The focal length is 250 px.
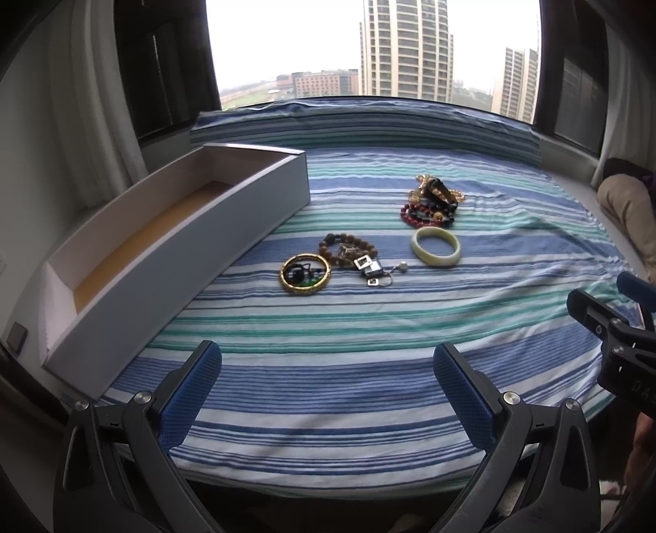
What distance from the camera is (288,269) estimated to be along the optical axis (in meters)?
0.328

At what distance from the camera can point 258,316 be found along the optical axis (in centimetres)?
28.5

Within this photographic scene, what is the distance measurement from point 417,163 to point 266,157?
14.63 inches

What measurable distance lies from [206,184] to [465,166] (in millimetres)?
667

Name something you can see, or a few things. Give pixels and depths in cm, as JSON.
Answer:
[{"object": "striped bedsheet", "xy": [369, 328], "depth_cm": 26.6}, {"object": "long white box", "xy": [172, 242], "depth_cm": 24.8}]

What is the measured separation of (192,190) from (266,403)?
521mm

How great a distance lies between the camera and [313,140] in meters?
0.648

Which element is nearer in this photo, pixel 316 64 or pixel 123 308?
pixel 123 308

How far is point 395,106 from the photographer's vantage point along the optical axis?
23.46 inches

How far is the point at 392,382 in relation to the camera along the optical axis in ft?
0.723

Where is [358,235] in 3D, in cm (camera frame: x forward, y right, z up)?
(37.6, 4.9, 5.5)

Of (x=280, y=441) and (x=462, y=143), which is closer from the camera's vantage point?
(x=280, y=441)

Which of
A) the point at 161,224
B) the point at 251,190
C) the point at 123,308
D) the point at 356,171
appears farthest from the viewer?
the point at 356,171

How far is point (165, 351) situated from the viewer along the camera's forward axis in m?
0.251

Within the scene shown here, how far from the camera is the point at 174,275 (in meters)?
0.266

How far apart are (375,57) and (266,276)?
0.797 meters

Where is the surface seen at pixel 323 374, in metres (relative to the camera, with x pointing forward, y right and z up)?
(0.232, -0.002, -0.100)

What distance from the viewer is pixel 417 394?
0.683 feet
